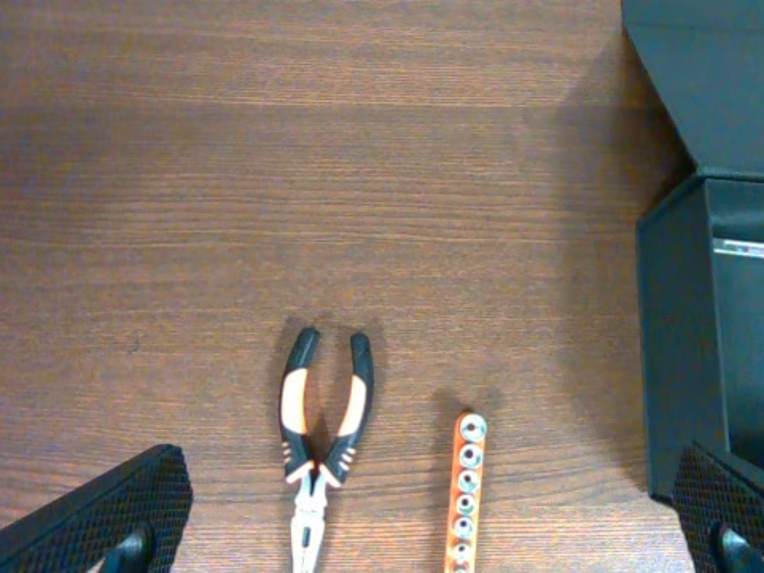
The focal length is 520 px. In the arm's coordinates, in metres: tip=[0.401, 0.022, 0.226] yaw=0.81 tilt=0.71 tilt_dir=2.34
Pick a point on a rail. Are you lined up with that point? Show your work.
Rail: at (463, 494)
Going straight down, the gripper lands at: (423, 434)
Gap right in the image ≈ 0.024 m
Gap up in the image ≈ -0.034 m
Image right, in the arm's axes = (cos(yaw), sin(yaw)) = (cos(0.81), sin(0.81)) = (0.689, 0.724)
Image up, in the arm's axes = (-sin(yaw), cos(yaw)) = (-0.724, 0.689)
Move = gap right * image right + gap up * image up = 0.024 * (0.689, 0.724) + (-0.034) * (-0.724, 0.689) = (0.041, -0.006) m
Target = tip + move = (0.401, 0.022) + (0.041, -0.006) = (0.442, 0.016) m
Distance to move = sqrt(0.041^2 + (-0.006)^2) = 0.041 m
Lined up (within 0.02 m)? 0.041 >= 0.02, so no
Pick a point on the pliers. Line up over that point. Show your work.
Pliers: at (295, 398)
Going straight down, the gripper lands at: (423, 434)
Gap right in the image ≈ -0.076 m
Gap up in the image ≈ 0.020 m
Image right, in the arm's axes = (cos(yaw), sin(yaw)) = (cos(0.81), sin(0.81)) = (0.689, 0.724)
Image up, in the arm's axes = (-sin(yaw), cos(yaw)) = (-0.724, 0.689)
Move = gap right * image right + gap up * image up = -0.076 * (0.689, 0.724) + 0.020 * (-0.724, 0.689) = (-0.067, -0.041) m
Target = tip + move = (0.401, 0.022) + (-0.067, -0.041) = (0.334, -0.019) m
Distance to move = sqrt((-0.067)^2 + (-0.041)^2) = 0.079 m
Lined up before moving (within 0.02 m)? 0.079 >= 0.02, so no
